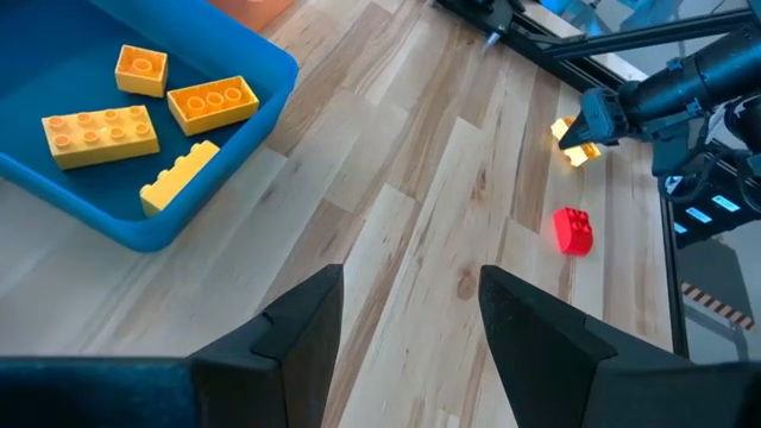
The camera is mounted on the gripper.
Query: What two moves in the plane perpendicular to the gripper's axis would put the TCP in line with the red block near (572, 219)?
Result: Right: 193mm and down: 88mm
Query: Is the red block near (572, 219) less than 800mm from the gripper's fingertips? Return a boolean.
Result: True
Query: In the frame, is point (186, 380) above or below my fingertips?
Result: Below
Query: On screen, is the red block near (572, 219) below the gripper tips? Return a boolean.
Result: False
